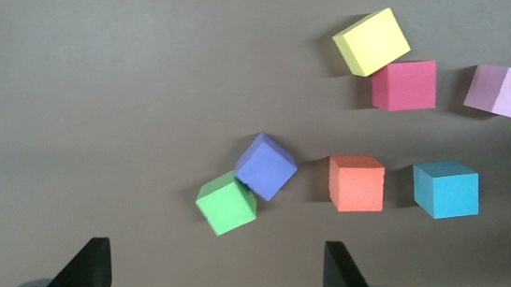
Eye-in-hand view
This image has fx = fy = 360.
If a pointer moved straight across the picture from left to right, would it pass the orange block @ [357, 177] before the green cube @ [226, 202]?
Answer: No
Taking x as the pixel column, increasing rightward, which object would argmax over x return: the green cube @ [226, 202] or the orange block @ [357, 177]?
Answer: The orange block
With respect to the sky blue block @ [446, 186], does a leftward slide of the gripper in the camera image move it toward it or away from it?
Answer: Away from it
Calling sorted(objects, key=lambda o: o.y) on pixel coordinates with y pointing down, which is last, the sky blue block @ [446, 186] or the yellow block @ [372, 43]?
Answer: The sky blue block
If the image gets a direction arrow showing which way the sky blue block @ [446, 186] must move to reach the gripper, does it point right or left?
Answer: Left
